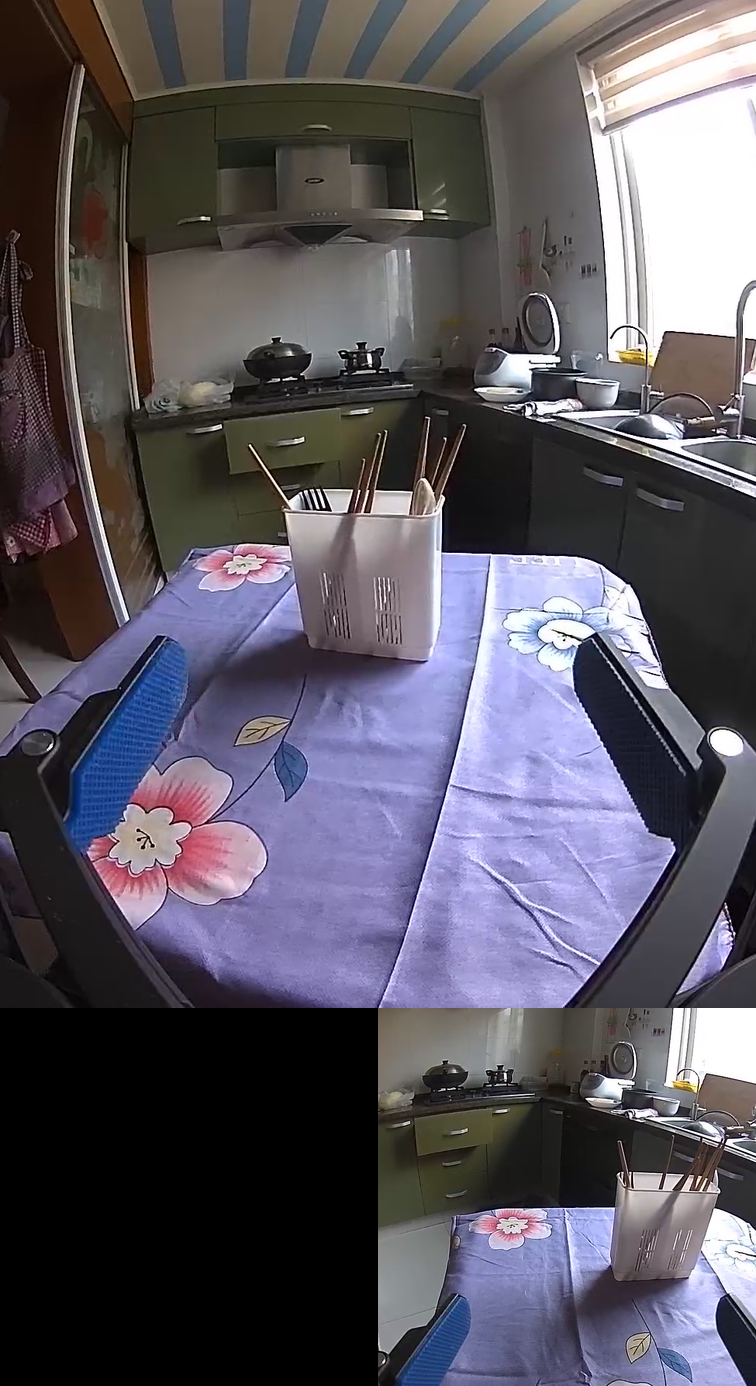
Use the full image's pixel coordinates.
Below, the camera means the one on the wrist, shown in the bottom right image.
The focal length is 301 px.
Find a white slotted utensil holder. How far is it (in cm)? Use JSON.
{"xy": [664, 1227], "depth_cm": 42.3}
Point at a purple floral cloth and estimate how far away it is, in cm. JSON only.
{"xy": [547, 1334], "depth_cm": 36.2}
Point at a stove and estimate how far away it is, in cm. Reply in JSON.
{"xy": [468, 1093], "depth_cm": 185.0}
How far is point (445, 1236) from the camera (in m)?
1.78
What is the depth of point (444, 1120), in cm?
153.3
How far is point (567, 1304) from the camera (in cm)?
41.3
